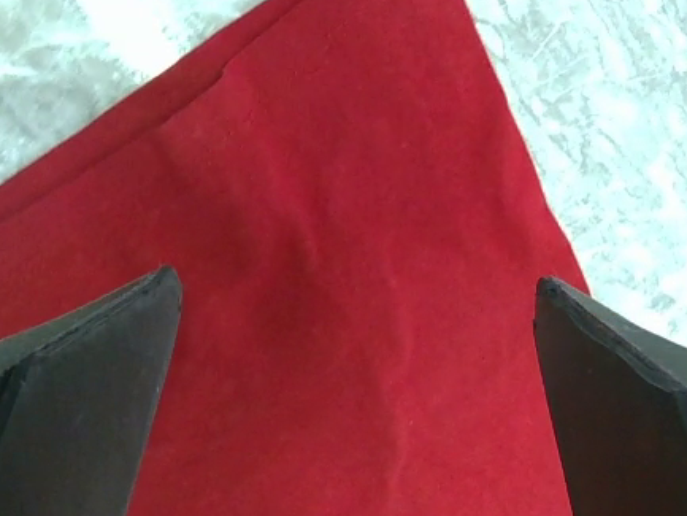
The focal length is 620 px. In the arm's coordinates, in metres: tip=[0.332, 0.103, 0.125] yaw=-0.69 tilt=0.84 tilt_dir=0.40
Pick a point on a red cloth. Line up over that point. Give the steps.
Red cloth: at (343, 204)
Where the gripper would land: (237, 219)
Error right in the picture ≈ 0.045 m
Error up in the picture ≈ 0.003 m
Picture right, in the arm's axes = (cos(yaw), sin(yaw)) = (cos(-0.69), sin(-0.69)) = (0.771, -0.637)
Picture up, in the arm's axes = (-sin(yaw), cos(yaw)) = (0.637, 0.771)
Move = error right × picture right + error up × picture up = 0.045 × (0.771, -0.637) + 0.003 × (0.637, 0.771) = (0.037, -0.026) m
Target = tip + move = (0.332, 0.103) + (0.037, -0.026) = (0.369, 0.077) m
Length of the move = √(0.037² + (-0.026)²) = 0.045 m
Lined up to begin with (within 0.02 m)? 0.045 ≥ 0.02, so no
